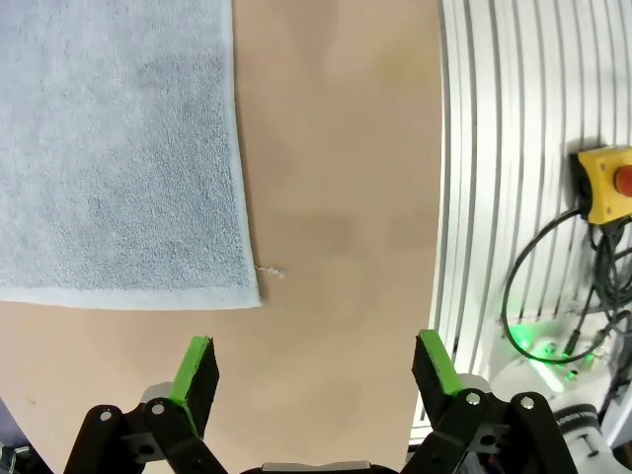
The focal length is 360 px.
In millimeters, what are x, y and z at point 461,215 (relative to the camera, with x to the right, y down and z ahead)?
(162, -31, 372)

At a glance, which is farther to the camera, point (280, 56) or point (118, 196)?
point (118, 196)

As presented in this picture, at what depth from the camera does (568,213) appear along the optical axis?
0.356 metres

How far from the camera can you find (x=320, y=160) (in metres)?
0.225

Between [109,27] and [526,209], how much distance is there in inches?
17.54

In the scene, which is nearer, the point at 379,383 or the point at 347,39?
the point at 347,39

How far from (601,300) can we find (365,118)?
0.402 meters

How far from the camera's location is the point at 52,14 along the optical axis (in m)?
0.187

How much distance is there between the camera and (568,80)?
1.004 ft

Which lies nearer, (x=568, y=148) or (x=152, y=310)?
(x=152, y=310)

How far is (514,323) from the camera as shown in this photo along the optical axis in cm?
41.4

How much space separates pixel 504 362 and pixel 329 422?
0.272 m

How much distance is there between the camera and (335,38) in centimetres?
19.6

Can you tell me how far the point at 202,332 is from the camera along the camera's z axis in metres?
0.278

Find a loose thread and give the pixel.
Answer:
(272, 270)

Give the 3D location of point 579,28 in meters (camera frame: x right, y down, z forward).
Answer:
(0.312, -0.255, 0.279)

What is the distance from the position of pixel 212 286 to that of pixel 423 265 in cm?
15.5

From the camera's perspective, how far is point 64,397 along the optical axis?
1.101 feet
